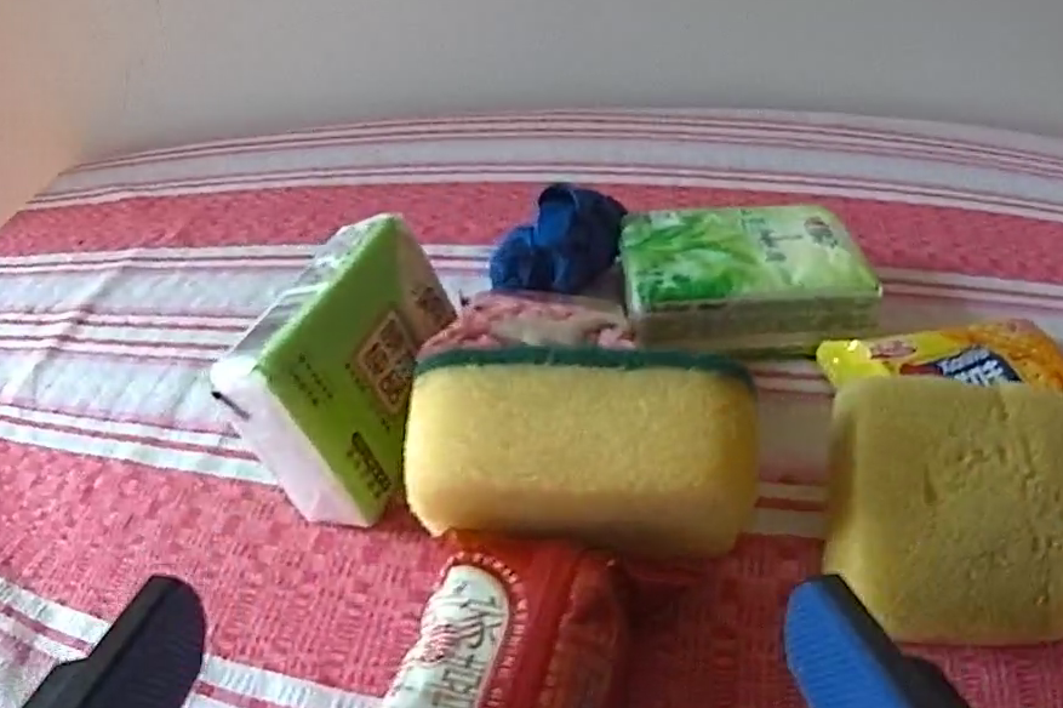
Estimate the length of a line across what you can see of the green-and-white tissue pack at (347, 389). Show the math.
Actual span ~ 6.4 cm
Edge pixels: (272, 474), (442, 285)
Span in the image = sqrt((442 - 272)**2 + (474 - 285)**2) = 254 px
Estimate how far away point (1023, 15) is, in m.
0.27
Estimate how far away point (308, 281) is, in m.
0.17
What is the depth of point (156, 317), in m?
0.26
